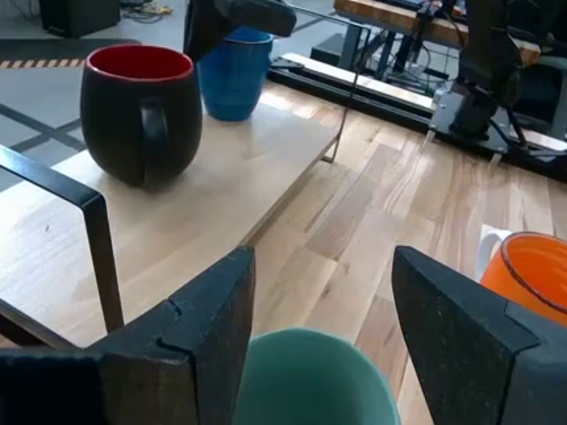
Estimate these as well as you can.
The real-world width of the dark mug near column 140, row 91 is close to 9.7cm.
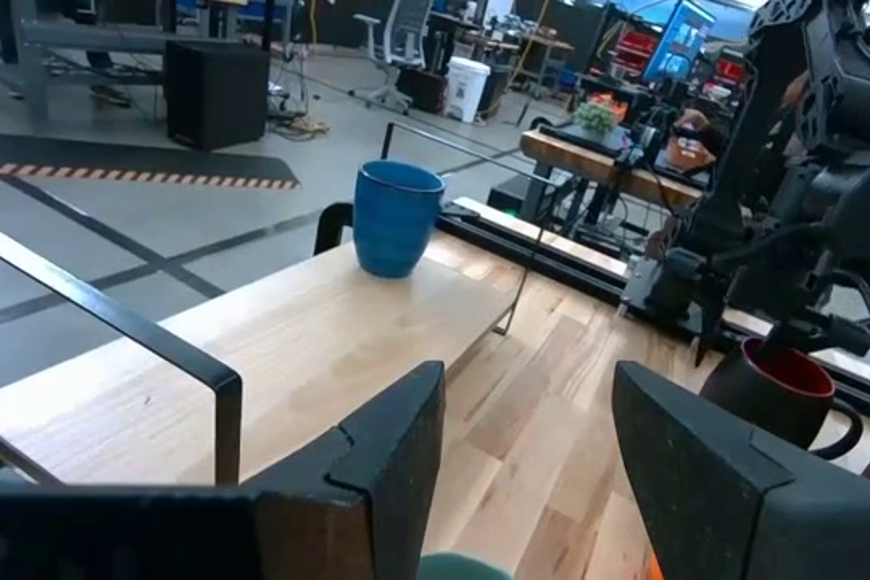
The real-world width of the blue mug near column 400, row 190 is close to 7.7cm.
